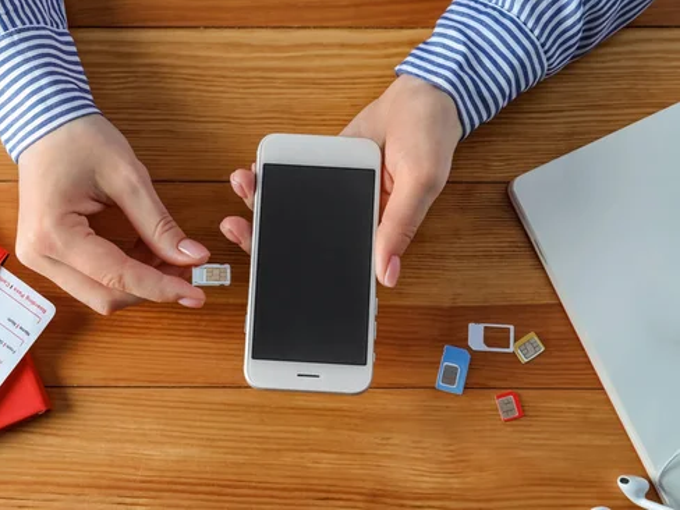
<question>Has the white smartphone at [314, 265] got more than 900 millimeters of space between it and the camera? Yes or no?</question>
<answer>no</answer>
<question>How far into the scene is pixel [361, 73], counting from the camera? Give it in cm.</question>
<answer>about 66.1 centimeters</answer>
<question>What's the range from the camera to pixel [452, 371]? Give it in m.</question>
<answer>about 0.634 meters</answer>
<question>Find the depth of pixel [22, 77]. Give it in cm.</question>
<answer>about 60.6 centimeters</answer>
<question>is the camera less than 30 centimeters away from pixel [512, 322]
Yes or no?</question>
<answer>no</answer>
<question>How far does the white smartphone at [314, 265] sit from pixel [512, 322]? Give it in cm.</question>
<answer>about 12.5 centimeters</answer>
